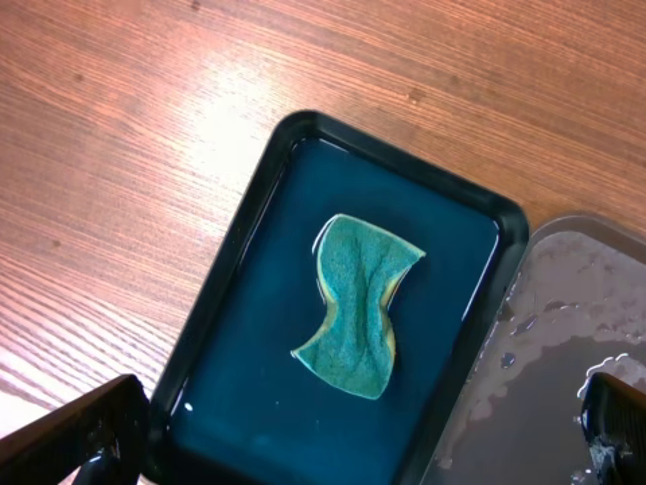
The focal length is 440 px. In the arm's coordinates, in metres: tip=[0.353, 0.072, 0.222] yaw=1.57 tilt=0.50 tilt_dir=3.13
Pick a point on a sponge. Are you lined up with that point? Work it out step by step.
Sponge: at (358, 307)
Where the gripper would land: (363, 305)
Offset right in the image ~ -0.003 m
Offset up in the image ~ -0.002 m
Image right, in the arm's axes = (cos(yaw), sin(yaw)) = (cos(1.57), sin(1.57)) = (0.001, 1.000)
Image up, in the arm's axes = (-sin(yaw), cos(yaw)) = (-1.000, 0.001)
Move = offset right * image right + offset up * image up = -0.003 * (0.001, 1.000) + (-0.002) * (-1.000, 0.001) = (0.002, -0.003) m
Target = tip + move = (0.353, 0.072) + (0.002, -0.003) = (0.355, 0.069) m
Length of the move = sqrt(0.002**2 + (-0.003)**2) = 0.004 m
Lined up (within 0.02 m)? 0.004 < 0.02, so yes
